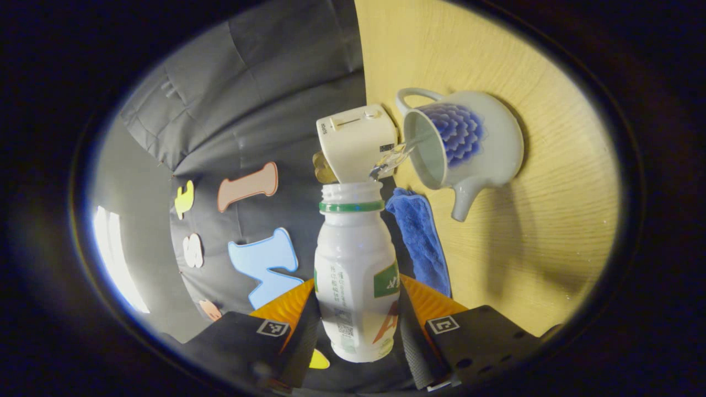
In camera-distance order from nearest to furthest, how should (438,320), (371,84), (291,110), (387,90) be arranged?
(438,320), (387,90), (371,84), (291,110)

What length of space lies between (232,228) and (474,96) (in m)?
0.78

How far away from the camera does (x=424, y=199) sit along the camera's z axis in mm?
331

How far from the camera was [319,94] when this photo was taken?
632mm

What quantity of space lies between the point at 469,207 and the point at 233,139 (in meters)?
0.98

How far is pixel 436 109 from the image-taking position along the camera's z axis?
0.09 m

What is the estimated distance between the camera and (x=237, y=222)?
1.914 feet

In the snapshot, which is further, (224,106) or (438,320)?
(224,106)

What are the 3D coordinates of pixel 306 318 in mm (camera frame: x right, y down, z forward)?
(-28, 73, 76)

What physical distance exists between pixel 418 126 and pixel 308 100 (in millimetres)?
729

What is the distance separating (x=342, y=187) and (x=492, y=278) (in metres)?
0.22

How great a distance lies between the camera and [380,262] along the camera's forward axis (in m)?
0.09

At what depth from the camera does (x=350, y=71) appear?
0.58 metres

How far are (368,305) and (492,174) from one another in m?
0.12

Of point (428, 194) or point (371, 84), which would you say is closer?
point (428, 194)

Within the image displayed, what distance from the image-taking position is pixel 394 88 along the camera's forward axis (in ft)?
0.89

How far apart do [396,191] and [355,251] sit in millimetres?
368

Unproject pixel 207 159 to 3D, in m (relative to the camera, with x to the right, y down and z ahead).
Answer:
(-0.816, -0.263, 0.693)

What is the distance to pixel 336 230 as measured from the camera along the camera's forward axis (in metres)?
0.10

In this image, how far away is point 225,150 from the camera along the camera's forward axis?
69.1cm

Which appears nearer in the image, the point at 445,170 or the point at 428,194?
the point at 445,170

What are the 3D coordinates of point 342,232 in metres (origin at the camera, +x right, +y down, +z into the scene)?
(-0.007, 0.018, 0.094)

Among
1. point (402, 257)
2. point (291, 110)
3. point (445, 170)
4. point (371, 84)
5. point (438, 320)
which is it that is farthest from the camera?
point (291, 110)
